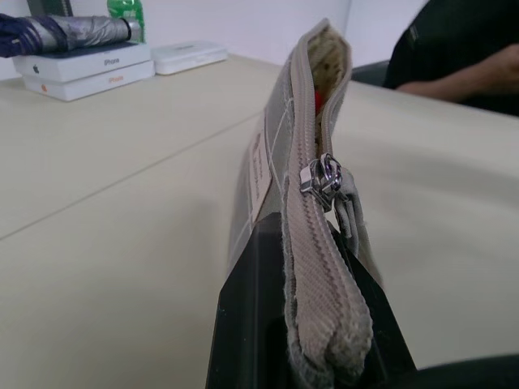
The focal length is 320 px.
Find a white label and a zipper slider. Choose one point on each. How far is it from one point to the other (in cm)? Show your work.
White label: at (260, 190), depth ~ 12.3 cm
Zipper slider: at (321, 177), depth ~ 7.6 cm
Offset in the image plane ~ 1.4 cm
Depth offset = 12.3 - 7.6 = 4.7 cm
Total distance = sqrt(offset in the image plane**2 + depth offset**2) = sqrt(1.4**2 + 4.7**2) = 4.9 cm
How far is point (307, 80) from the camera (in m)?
0.115
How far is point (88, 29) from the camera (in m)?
0.466
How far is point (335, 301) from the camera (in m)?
0.057
